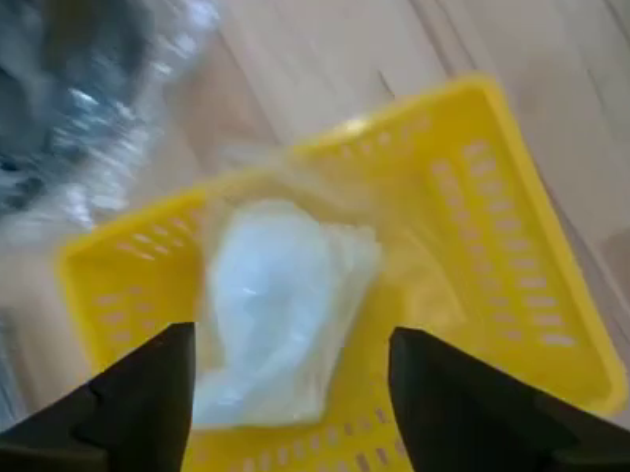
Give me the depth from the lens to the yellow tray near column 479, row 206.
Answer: 19.3 cm
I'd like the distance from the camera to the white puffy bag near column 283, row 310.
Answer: 15.6 cm
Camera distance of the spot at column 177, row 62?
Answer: 21.6 cm
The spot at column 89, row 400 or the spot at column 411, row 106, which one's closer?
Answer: The spot at column 89, row 400
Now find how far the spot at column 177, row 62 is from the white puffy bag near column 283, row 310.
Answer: 12.5 cm
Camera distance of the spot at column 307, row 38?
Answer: 22.4 cm
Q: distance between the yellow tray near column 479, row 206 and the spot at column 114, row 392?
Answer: 15.5 cm
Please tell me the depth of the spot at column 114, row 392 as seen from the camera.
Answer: 6.7 cm
